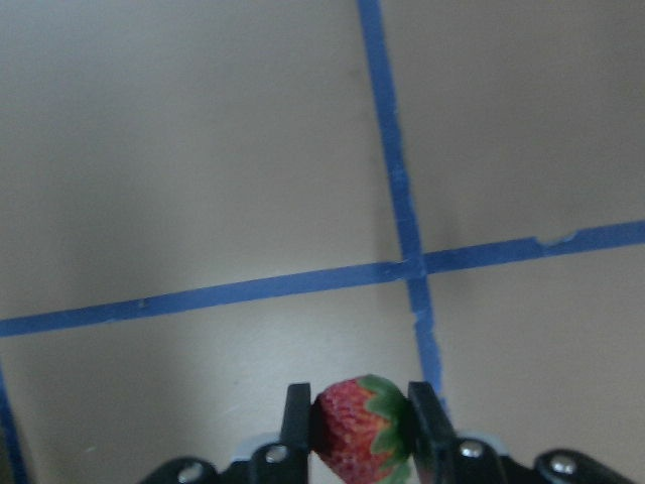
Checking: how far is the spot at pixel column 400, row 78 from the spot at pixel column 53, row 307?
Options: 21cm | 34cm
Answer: 21cm
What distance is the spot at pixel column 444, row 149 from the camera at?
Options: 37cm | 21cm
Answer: 21cm
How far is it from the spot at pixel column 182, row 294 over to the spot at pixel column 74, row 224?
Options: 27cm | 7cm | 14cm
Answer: 7cm
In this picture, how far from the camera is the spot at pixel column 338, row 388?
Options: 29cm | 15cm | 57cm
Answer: 15cm
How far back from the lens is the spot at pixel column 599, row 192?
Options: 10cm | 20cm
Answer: 20cm
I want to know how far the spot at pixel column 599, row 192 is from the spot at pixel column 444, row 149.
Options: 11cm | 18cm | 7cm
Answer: 7cm
